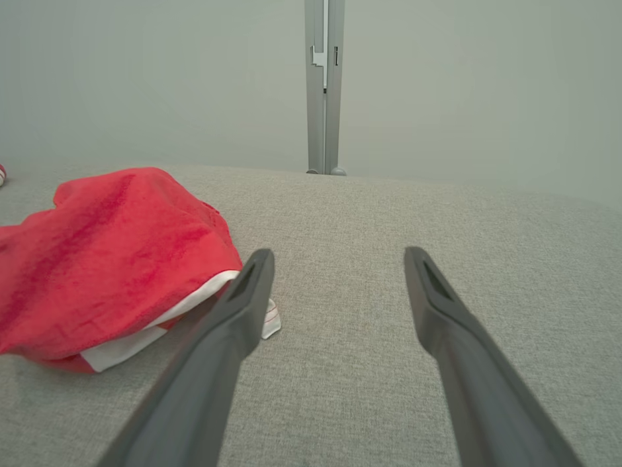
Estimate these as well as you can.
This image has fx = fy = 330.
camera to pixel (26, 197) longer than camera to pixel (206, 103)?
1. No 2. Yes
1.
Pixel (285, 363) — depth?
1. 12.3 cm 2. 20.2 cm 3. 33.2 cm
2.
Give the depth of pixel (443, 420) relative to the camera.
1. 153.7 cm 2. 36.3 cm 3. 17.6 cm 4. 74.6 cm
3.
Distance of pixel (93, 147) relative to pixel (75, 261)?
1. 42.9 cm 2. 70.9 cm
2.
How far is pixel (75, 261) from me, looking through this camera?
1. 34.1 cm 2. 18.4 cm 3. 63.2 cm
2.
